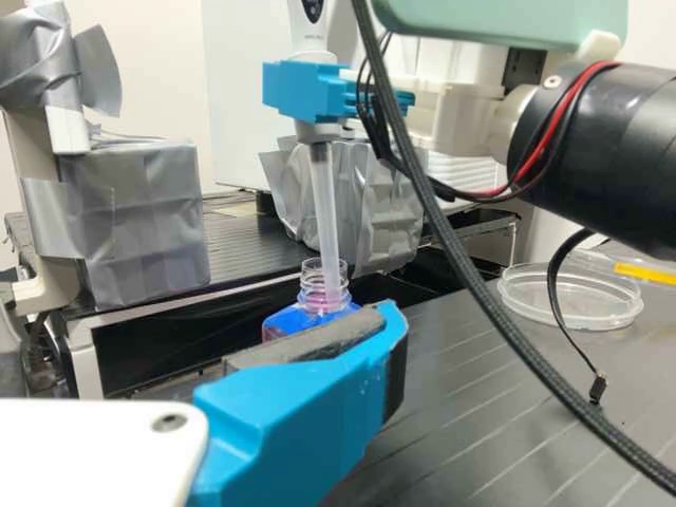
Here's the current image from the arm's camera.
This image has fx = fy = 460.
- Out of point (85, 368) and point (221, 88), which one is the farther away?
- point (221, 88)
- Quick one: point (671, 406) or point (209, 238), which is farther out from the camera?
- point (209, 238)
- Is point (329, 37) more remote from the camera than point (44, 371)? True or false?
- true
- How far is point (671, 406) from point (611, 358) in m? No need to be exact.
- roughly 0.05 m
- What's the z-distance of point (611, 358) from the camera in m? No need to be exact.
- roughly 0.27 m
